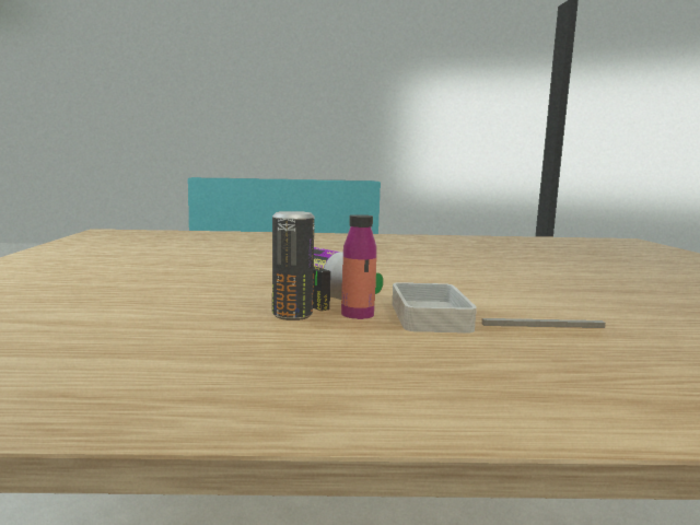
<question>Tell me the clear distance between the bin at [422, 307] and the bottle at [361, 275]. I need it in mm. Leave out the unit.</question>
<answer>30</answer>
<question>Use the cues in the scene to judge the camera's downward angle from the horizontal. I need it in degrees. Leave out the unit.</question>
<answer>11</answer>
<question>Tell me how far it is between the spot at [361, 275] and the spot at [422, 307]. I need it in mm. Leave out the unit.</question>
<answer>89</answer>
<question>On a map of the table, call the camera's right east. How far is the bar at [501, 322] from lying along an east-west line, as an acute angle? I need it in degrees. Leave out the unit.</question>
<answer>4</answer>
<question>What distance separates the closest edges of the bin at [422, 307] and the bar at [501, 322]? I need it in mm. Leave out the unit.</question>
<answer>17</answer>
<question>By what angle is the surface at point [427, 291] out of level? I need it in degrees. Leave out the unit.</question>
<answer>90</answer>
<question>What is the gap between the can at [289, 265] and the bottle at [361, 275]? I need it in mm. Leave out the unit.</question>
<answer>38</answer>
